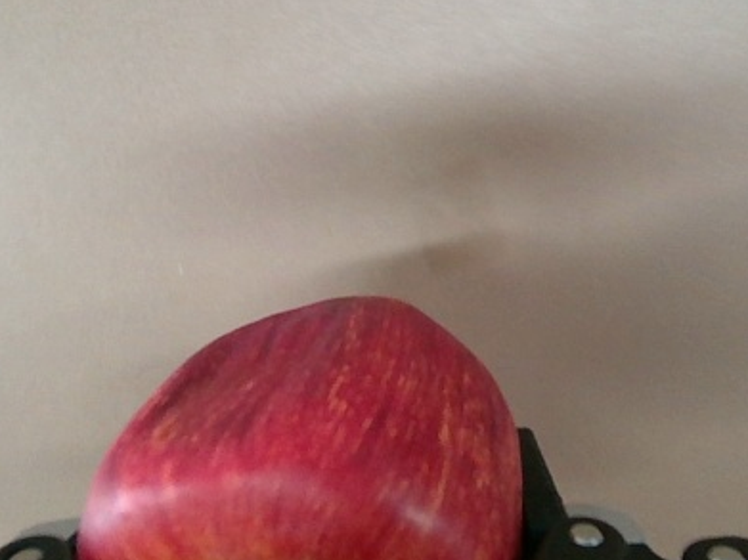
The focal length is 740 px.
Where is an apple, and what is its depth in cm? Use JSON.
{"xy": [312, 480], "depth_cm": 9.1}
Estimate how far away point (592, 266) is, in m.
0.212
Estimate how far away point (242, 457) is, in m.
0.093
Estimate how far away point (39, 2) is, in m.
0.221
